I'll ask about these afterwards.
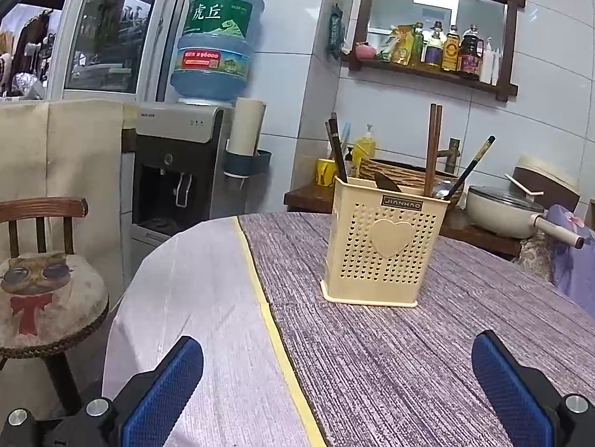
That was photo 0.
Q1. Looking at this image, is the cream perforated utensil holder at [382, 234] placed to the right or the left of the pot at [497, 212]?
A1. left

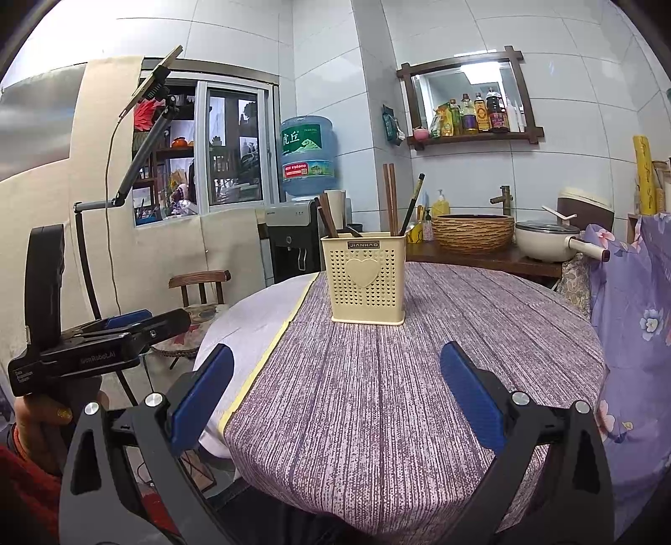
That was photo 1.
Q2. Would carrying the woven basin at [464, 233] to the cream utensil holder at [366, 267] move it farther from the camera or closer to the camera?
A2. closer

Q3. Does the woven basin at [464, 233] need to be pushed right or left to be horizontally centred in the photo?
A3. left

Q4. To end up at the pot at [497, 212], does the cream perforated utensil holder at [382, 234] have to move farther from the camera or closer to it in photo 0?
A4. farther

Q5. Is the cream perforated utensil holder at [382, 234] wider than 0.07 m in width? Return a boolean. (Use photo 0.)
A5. true

